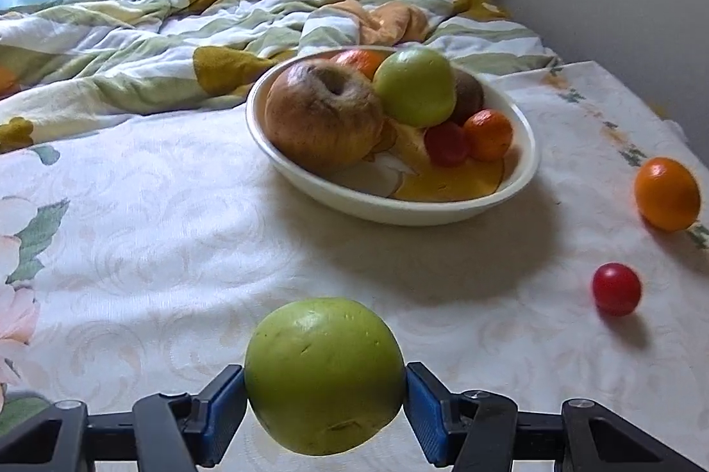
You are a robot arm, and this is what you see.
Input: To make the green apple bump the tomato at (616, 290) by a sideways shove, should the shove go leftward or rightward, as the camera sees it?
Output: rightward
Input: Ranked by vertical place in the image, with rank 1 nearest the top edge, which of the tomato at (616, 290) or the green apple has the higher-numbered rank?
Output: the green apple
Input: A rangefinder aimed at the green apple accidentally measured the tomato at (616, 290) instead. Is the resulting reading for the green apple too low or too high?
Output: too high
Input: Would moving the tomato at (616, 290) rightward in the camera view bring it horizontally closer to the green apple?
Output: no
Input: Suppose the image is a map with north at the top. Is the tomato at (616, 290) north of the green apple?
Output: yes
